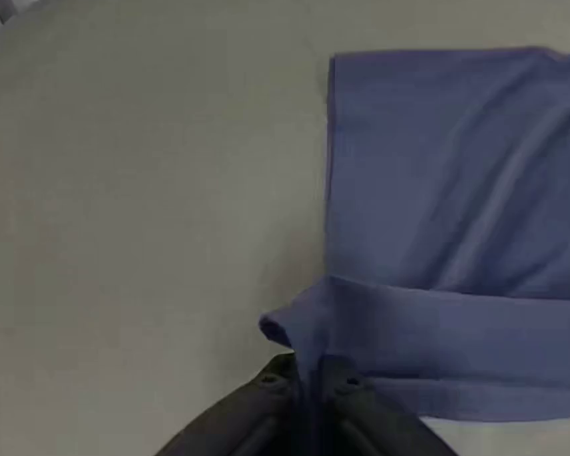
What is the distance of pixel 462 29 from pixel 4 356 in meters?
0.592

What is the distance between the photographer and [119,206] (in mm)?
274

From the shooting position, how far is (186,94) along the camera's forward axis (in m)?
0.360

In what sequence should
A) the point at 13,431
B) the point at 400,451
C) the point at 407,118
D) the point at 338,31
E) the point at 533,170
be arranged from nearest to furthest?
the point at 400,451
the point at 13,431
the point at 533,170
the point at 407,118
the point at 338,31

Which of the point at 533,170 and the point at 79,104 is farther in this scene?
the point at 79,104

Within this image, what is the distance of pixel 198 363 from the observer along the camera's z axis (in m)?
0.198

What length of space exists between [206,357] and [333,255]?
0.096m

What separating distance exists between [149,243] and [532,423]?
257 mm

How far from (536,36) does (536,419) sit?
19.90 inches

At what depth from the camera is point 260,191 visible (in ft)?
0.878

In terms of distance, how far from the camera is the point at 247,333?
0.206 meters

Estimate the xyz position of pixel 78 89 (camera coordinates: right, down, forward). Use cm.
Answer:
(-25.8, -16.5, 40.4)

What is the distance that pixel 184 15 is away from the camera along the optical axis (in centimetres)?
51.9

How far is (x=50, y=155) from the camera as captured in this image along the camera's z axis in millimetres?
327

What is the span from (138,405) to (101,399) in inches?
0.96

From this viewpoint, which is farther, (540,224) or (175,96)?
(175,96)

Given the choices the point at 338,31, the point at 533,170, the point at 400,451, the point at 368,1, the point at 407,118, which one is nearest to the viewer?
the point at 400,451

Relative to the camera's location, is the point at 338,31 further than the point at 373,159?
Yes

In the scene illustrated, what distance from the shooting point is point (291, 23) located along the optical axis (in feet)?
1.489

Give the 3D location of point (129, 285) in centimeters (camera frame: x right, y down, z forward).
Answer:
(-10.1, 3.8, 23.1)

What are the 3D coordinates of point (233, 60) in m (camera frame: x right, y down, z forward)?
(-0.060, -0.186, 0.394)

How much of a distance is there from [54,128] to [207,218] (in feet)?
0.788

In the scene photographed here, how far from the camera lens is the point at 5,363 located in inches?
7.95
